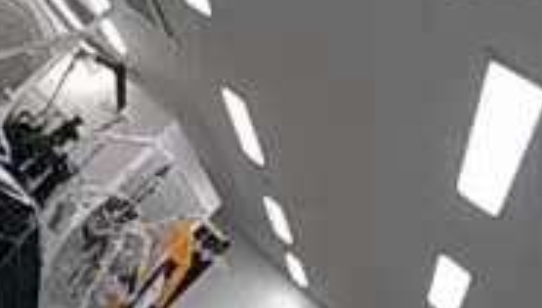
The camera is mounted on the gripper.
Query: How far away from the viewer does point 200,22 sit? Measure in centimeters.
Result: 505.1
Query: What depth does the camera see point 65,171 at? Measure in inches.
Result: 130.3
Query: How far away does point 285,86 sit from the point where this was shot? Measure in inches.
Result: 186.2
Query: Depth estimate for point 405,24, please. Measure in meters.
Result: 3.148
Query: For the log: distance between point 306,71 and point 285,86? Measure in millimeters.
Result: 427
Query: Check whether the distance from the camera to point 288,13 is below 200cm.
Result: no
